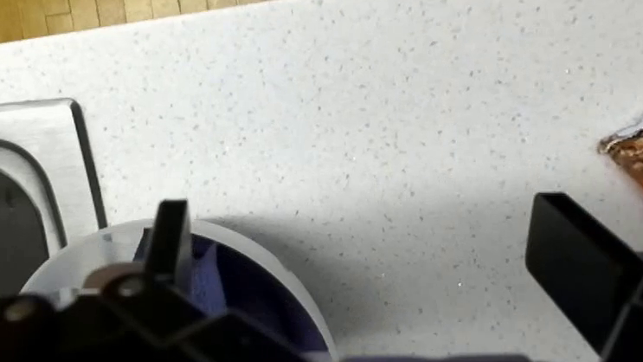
Operator: Depth reading at pixel column 639, row 67 (millimeters)? Leave out the unit.
Robot: 383
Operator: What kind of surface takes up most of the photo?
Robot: It is a smooth, whitish countertop with small speckles.
Operator: depth of pixel column 445, row 116
In millimeters, please. Leave out the unit.
Robot: 395
Operator: Depth to pixel column 285, row 28, please. In millimeters, please. Leave out the unit.
Robot: 389
Operator: Is the gap between the camera and the bowl at column 274, row 261 smaller than 200 millimeters? (Y/N)
Robot: N.
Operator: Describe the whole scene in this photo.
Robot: A pale speckled counter fills most of the view, with a round white-rimmed container holding something dark blue or purple at the lower left. Part of a metal fixture with a dark center is at the left edge, and a brownish item is just visible at the right edge. Black gripper fingers reach in from the bottom and right, and a strip of wooden floor shows at the top left.
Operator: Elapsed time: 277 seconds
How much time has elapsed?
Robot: 277 seconds
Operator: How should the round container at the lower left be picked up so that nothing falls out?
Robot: Grip the rim and keep it level.
